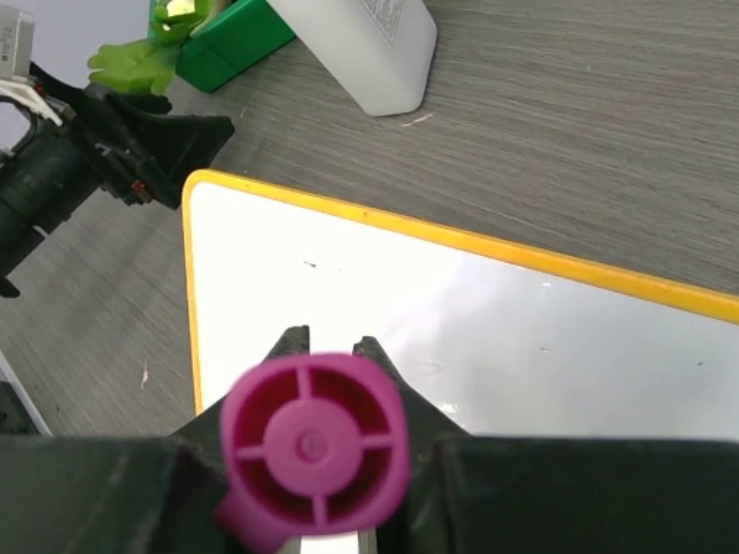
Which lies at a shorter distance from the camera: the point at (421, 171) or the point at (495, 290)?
The point at (495, 290).
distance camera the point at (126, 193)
16.0 in.
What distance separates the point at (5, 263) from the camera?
14.6 in.
